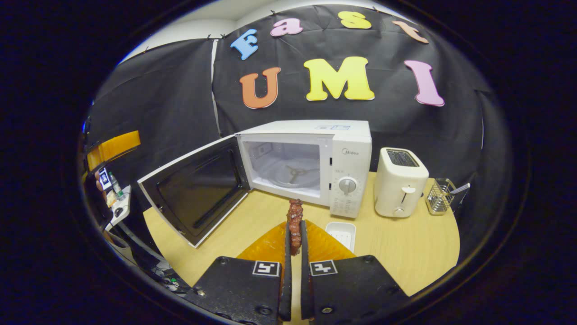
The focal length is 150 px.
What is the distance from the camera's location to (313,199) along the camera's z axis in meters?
0.43

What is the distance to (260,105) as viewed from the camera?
0.81 metres

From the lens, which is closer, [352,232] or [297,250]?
[297,250]

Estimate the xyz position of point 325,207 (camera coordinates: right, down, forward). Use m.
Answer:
(0.108, 0.147, 0.427)

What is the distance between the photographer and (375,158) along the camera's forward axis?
0.65 meters

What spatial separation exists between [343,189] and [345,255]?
0.848 ft

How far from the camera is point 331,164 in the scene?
346 mm

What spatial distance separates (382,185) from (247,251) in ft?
1.24

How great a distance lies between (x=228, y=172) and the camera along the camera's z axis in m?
0.46

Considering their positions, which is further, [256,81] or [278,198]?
[256,81]

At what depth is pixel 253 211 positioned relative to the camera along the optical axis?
1.461ft

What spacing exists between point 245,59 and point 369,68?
0.75 metres

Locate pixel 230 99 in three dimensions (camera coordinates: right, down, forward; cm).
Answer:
(-41.2, -51.1, 84.3)

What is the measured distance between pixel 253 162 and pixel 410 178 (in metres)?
0.51

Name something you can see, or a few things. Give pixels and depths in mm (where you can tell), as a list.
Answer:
- toaster [399, 180]: 272 mm
- white microwave [347, 148]: 280 mm
- round wooden table [405, 243]
- wire basket [439, 196]
- white tray [341, 233]: 301 mm

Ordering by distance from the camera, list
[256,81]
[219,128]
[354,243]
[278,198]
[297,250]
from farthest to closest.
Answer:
[219,128] → [256,81] → [278,198] → [354,243] → [297,250]

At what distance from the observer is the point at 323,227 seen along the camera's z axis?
350mm

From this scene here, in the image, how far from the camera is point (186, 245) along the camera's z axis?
29.0 cm
